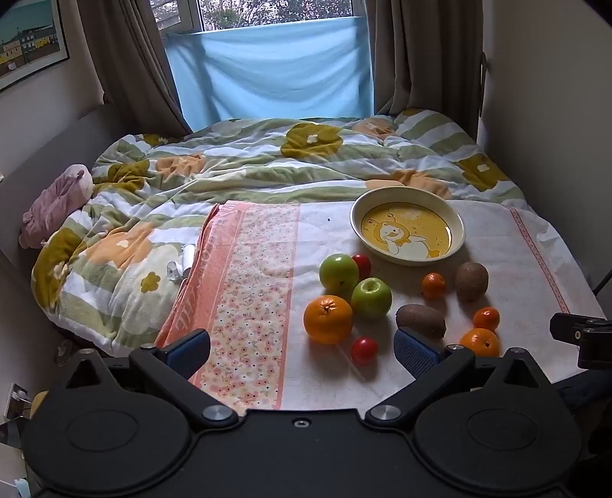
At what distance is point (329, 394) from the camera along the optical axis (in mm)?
309

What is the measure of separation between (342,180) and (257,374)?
78.2cm

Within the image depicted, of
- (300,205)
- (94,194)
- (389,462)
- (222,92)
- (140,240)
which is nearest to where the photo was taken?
(389,462)

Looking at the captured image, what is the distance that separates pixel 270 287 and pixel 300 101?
1462 millimetres

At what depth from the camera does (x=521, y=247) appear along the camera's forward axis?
426 millimetres

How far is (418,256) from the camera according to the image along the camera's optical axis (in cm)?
43.3

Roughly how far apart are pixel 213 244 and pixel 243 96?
1.390 m

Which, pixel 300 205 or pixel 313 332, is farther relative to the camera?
pixel 300 205

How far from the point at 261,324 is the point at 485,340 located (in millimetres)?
296

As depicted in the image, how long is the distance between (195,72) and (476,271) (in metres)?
1.780

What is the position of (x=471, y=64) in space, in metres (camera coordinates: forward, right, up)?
(1.025, 0.901, 1.070)

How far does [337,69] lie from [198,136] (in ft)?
2.903

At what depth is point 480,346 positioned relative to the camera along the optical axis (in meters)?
0.276

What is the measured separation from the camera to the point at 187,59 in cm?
127.8

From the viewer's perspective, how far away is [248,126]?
127.8cm

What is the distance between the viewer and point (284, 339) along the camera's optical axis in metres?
0.368

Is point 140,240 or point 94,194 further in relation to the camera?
point 94,194

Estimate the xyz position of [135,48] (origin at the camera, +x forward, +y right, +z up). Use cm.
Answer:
(101.9, -91.3, 119.5)

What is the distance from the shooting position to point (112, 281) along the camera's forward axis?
725mm

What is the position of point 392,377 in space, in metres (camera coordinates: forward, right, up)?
(0.313, 0.109, -0.134)

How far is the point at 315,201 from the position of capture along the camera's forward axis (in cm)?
87.8

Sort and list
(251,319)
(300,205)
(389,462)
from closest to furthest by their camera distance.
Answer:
(389,462) < (251,319) < (300,205)

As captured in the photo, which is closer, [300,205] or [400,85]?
[300,205]
